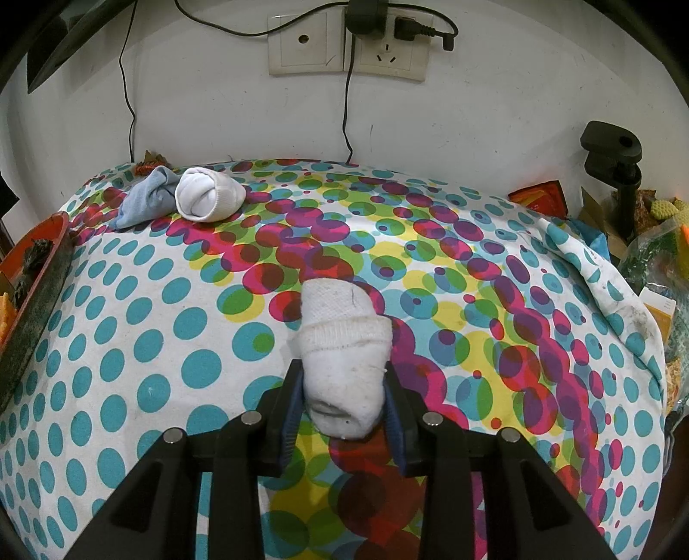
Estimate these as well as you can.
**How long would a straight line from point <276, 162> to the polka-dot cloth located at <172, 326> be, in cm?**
23.7 centimetres

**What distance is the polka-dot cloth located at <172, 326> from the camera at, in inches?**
5.6 inches

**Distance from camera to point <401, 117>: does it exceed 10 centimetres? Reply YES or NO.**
YES

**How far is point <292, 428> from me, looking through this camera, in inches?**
3.3 inches

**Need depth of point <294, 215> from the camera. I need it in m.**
0.218 metres

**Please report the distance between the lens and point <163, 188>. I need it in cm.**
20.4 centimetres

